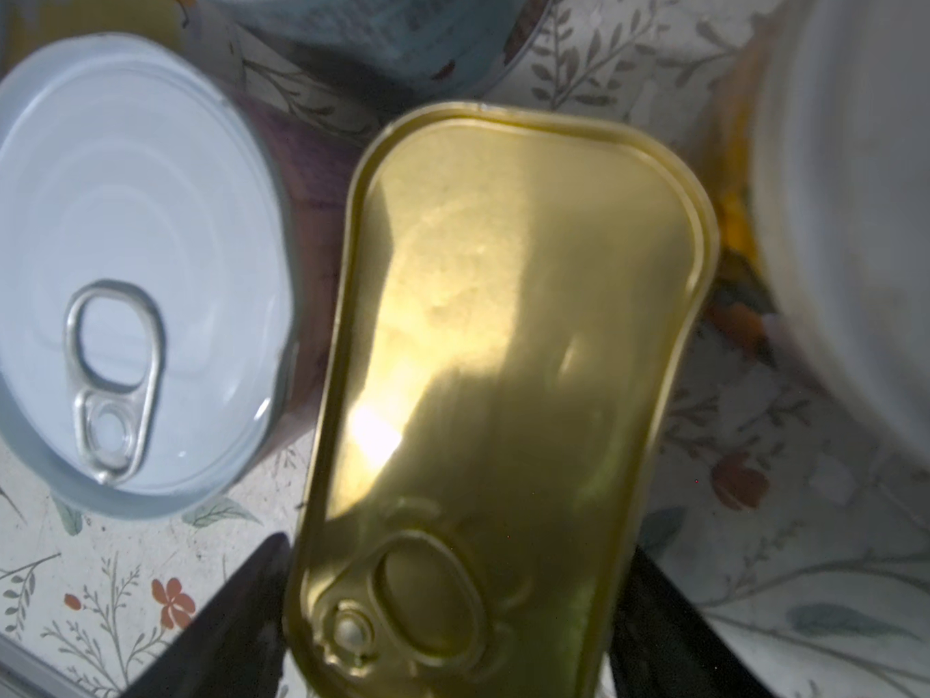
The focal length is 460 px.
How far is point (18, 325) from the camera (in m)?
0.084
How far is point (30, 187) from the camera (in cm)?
8.1
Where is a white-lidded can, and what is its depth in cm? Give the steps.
Location: (144, 232)
Endpoints: (103, 513), (174, 55)
Apparent size = sqrt((174 - 103)^2 + (513 - 55)^2) = 463 px
Physical size ≈ 7.3 cm
Depth = focal length * physical size / apparent size = 460 * 7.3 / 463 = 7.3 cm
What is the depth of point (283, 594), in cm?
8.5
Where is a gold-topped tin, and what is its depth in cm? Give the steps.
Location: (531, 249)
Endpoints: (325, 395), (654, 447)
Apparent size = sqrt((654 - 325)^2 + (447 - 395)^2) = 333 px
Physical size ≈ 5.2 cm
Depth = focal length * physical size / apparent size = 460 * 5.2 / 333 = 7.2 cm
